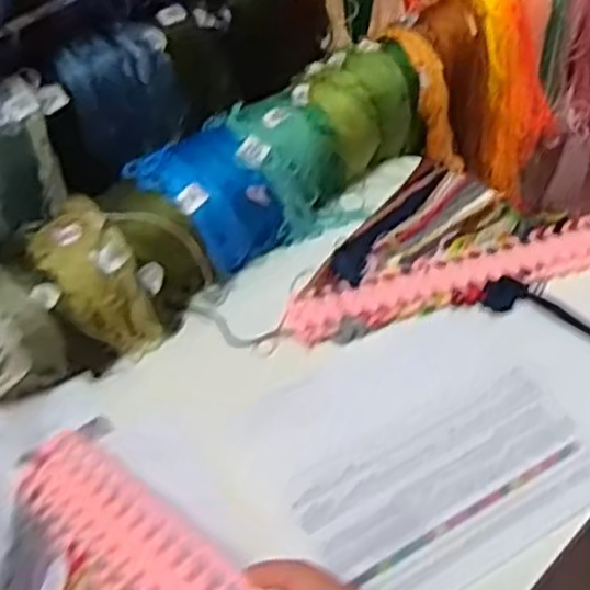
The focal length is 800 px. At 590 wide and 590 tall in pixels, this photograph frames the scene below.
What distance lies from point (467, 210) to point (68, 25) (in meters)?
0.40

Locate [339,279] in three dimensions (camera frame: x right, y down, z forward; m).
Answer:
(0.040, -0.014, 0.701)

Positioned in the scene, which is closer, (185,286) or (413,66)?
(185,286)

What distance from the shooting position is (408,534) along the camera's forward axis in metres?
0.53

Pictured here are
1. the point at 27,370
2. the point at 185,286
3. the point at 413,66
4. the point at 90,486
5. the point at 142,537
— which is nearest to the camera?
the point at 142,537

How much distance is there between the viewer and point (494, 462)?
0.56 m

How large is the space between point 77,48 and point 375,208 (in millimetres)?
314

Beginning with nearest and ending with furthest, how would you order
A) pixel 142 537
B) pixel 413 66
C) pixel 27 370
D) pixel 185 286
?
1. pixel 142 537
2. pixel 27 370
3. pixel 185 286
4. pixel 413 66

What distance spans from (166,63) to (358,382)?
0.38 meters

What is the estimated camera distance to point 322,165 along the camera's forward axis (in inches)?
29.06

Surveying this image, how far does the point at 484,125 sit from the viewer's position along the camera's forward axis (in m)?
0.88

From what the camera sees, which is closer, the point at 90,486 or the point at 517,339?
the point at 90,486

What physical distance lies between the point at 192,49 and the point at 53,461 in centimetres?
42.9

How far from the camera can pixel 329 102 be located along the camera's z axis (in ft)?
2.41

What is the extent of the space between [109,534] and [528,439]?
0.29m

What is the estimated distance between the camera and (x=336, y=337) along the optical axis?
65.9 centimetres

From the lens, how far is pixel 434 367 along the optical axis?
2.050ft

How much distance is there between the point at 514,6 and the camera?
0.82 m

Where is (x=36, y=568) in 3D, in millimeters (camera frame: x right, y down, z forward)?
(-167, 178, 542)

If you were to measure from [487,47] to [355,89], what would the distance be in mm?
170

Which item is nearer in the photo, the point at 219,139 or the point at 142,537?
the point at 142,537

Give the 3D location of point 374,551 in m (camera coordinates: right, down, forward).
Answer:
(0.053, 0.168, 0.527)

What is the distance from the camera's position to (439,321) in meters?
0.66
